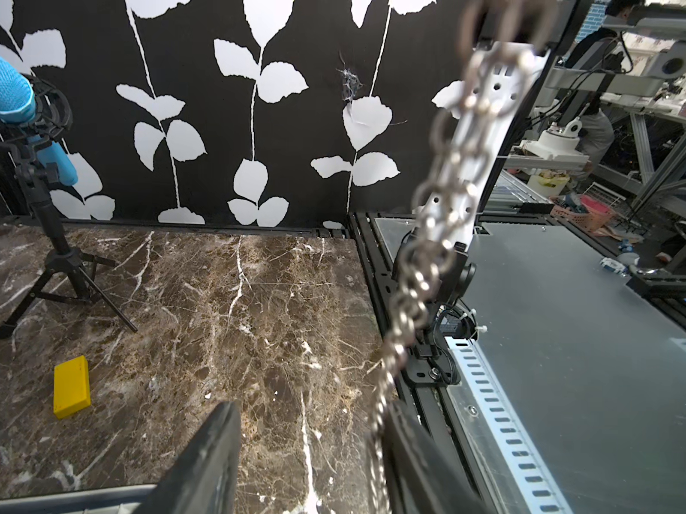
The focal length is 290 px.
Q1. Suppose the lens faces south horizontally: is the blue microphone more to the west or east of the image centre?
A1. East

Q2. If this image were split down the middle into two tiles, which tile would lack the blue microphone, right or left?
A2. Right

